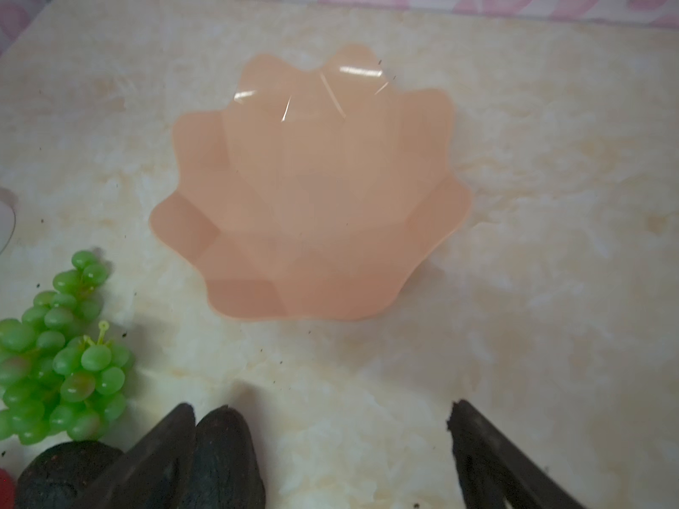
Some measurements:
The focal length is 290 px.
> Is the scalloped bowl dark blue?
No, it's peach-pink.
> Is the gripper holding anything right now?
Nothing visible between its jaws.
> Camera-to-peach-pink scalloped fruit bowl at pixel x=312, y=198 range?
Roughly 28 cm
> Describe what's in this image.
A wrist-camera view of a peach-pink scalloped bowl on a cream marbled surface, with a bunch of green grapes and dark rounded objects at the lower left and black gripper jaws at the bottom edge.
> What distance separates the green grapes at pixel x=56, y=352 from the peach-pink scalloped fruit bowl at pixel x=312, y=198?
Roughly 25 cm
